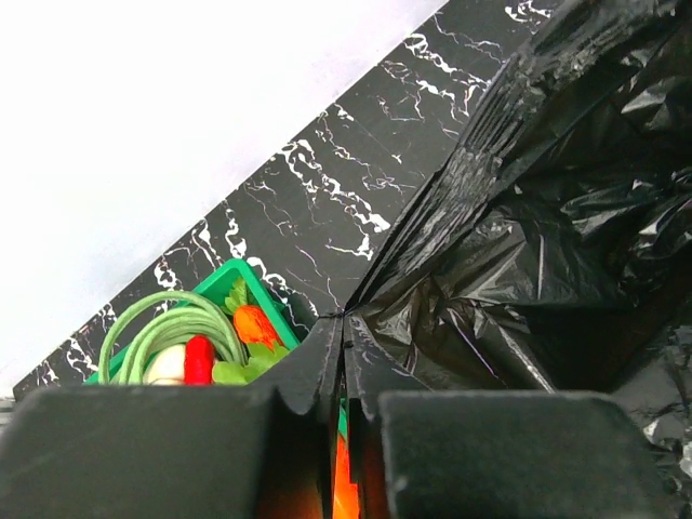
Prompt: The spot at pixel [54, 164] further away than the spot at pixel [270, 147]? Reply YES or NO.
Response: NO

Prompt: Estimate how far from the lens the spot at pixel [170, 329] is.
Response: The depth is 44.8 centimeters.

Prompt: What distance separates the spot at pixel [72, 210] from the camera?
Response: Roughly 45.0 centimeters.

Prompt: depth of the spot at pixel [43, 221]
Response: Close to 43.9 centimeters.

